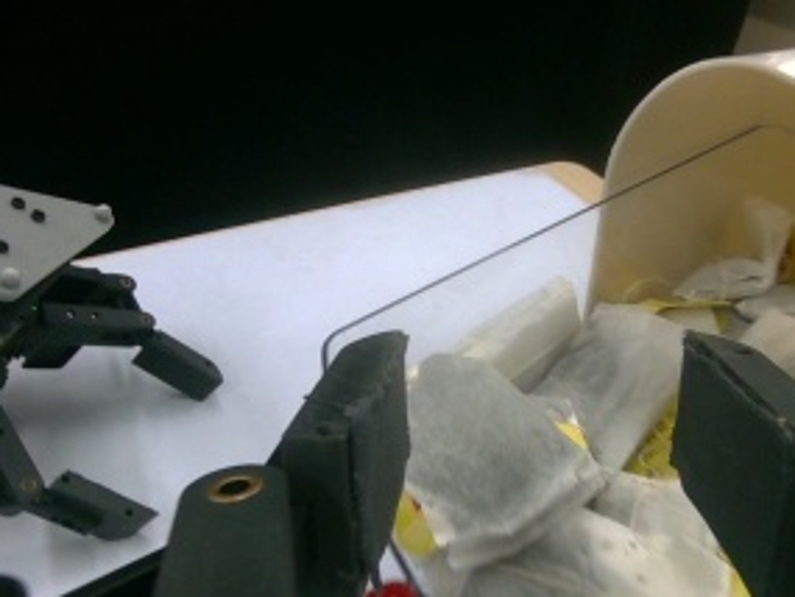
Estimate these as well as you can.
- grip width for the tea bag @ (497, 472): 3.6 centimeters
- the tea bag @ (497, 472) camera distance: 13.2 centimeters
